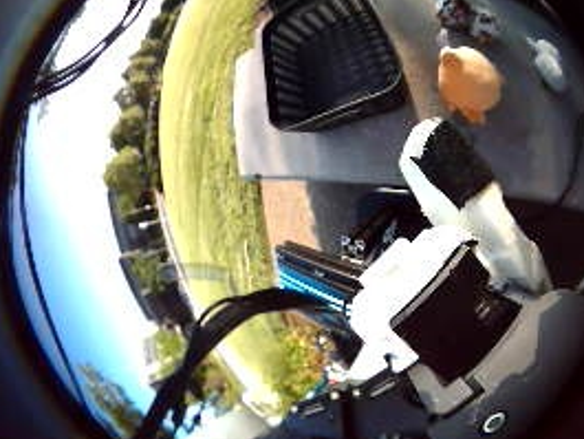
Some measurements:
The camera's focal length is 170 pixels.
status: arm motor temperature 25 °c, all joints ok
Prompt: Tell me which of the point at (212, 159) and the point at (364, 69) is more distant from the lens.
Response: When the point at (212, 159) and the point at (364, 69) are compared by camera distance, the farther is the point at (212, 159).

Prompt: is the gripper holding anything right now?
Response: no, it doesn't look like the gripper is holding anything.

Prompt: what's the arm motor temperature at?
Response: the arm motor temperature is 25 °c.

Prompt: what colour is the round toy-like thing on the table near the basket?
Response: orange

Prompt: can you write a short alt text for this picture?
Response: a fisheye view from a robot outdoors, showing a table with a basket and some small toy-like items beside a grassy lawn.

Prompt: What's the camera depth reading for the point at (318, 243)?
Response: The distance between the camera and the point at (318, 243) comes out to 132.3 centimetres.

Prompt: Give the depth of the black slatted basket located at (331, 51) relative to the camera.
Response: The distance from the camera to the black slatted basket located at (331, 51) is 31.3 centimetres.

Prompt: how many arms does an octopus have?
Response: an octopus has eight arms.

